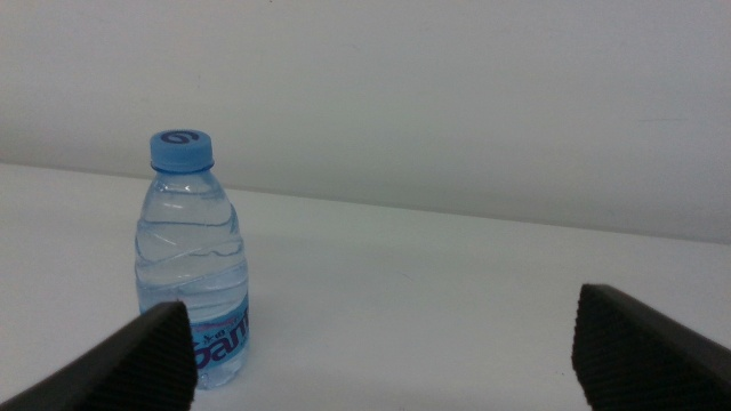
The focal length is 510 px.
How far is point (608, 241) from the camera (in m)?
0.574
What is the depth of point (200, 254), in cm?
29.1
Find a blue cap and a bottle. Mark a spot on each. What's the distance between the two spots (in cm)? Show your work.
Blue cap: pixel (181, 150), depth ≈ 26.9 cm
Bottle: pixel (191, 268), depth ≈ 29.1 cm
Difference across the image ≈ 6.4 cm
Depth difference = 29.1 - 26.9 = 2.2 cm
Straight-line distance = √(difference across the image² + depth difference²) = √(6.4² + 2.2²) = 6.8 cm
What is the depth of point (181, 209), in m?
0.283
